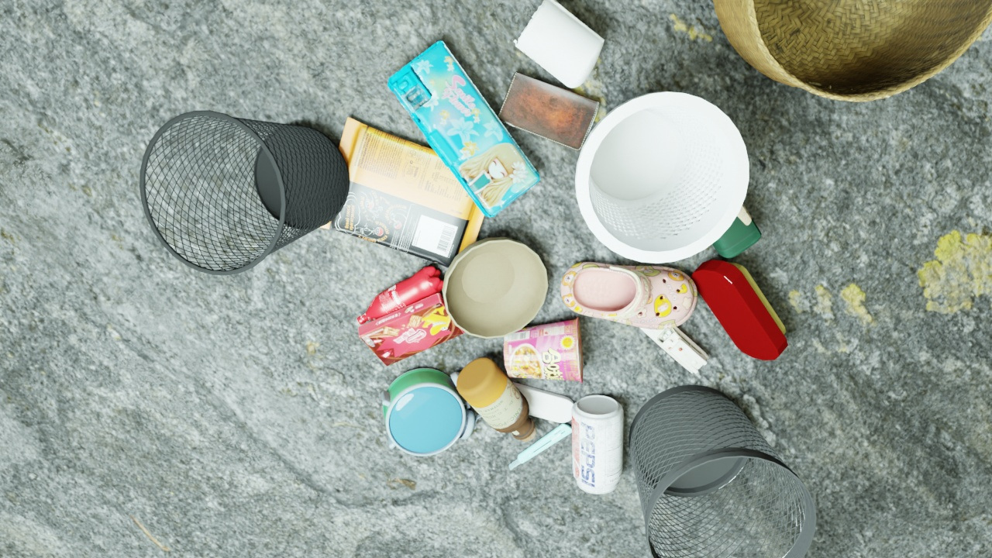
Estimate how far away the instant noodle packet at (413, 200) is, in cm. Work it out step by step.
Edge pixels: (349, 174), (484, 216)
Physical span ~ 19.9 cm
Apparent span = sqrt((484 - 349)**2 + (216 - 174)**2) = 141 px
Focal length ~ 710 px
Depth = focal length * physical span / apparent span = 710 * 19.9 / 141 = 100.2 cm
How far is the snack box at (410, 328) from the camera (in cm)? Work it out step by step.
Edge pixels: (368, 347), (448, 314)
Physical span ~ 12.7 cm
Apparent span = sqrt((448 - 368)**2 + (347 - 314)**2) = 87 px
Depth = focal length * physical span / apparent span = 710 * 12.7 / 87 = 103.6 cm
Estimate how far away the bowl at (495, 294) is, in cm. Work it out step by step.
Edge pixels: (442, 288), (548, 288)
Physical span ~ 15.2 cm
Apparent span = 548 - 442 = 106 px
Depth = focal length * physical span / apparent span = 710 * 15.2 / 106 = 101.8 cm
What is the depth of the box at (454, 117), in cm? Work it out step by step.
Edge pixels: (412, 60), (514, 201)
Physical span ~ 23.3 cm
Apparent span = sqrt((514 - 412)**2 + (201 - 60)**2) = 174 px
Depth = focal length * physical span / apparent span = 710 * 23.3 / 174 = 95.1 cm
